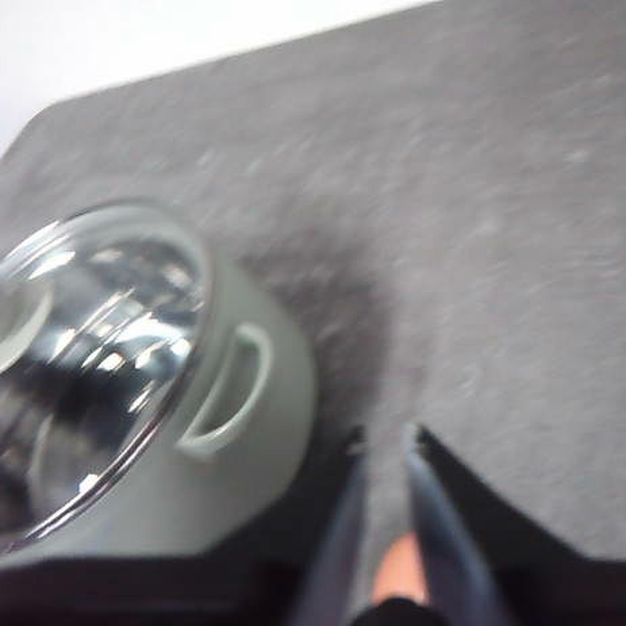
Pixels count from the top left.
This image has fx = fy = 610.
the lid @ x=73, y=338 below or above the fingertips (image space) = above
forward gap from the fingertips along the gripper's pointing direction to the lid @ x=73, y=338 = 28.8 cm
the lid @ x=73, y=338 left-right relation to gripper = left
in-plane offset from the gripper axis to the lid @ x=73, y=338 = 22.4 cm left; 9.6 cm down
